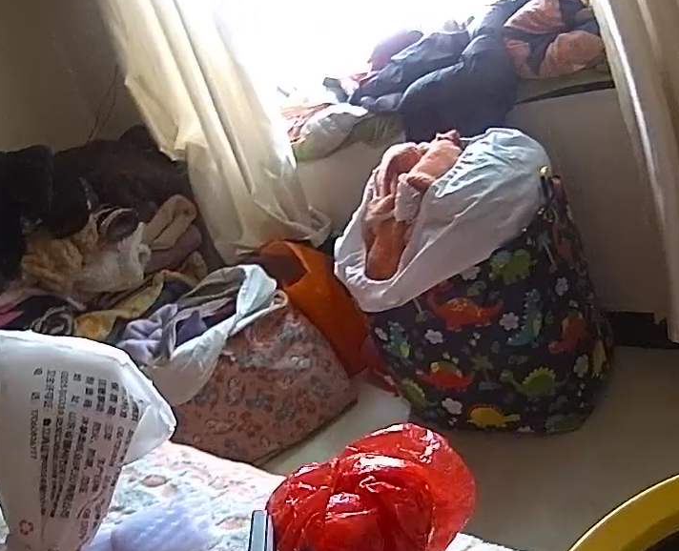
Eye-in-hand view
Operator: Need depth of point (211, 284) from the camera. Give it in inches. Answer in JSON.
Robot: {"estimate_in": 65}
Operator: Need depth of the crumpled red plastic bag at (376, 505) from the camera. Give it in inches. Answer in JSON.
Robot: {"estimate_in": 5}
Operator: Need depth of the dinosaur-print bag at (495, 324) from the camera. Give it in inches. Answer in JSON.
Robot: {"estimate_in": 42}
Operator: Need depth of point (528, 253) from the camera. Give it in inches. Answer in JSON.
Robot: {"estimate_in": 41}
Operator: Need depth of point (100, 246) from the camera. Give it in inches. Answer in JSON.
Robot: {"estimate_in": 65}
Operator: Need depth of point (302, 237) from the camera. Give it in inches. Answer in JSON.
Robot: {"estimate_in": 70}
